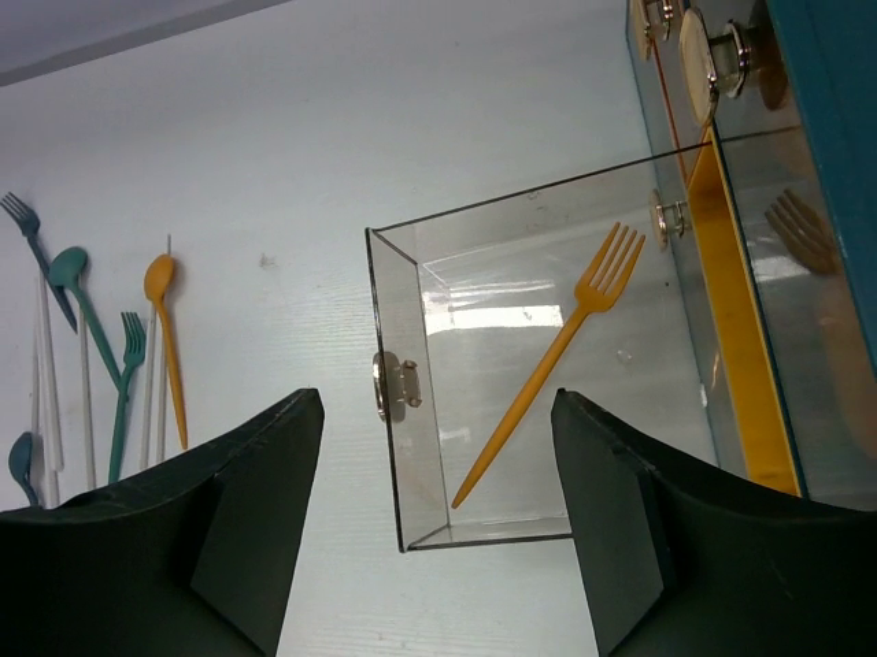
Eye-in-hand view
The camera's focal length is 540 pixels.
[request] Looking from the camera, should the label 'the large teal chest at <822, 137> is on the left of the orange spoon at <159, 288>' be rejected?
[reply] yes
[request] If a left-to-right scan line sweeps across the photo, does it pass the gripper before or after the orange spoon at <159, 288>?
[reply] after
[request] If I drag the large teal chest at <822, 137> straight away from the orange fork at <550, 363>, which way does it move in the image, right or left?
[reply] right
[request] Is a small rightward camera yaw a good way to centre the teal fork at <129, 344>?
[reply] no
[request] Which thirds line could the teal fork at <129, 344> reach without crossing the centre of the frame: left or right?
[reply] left
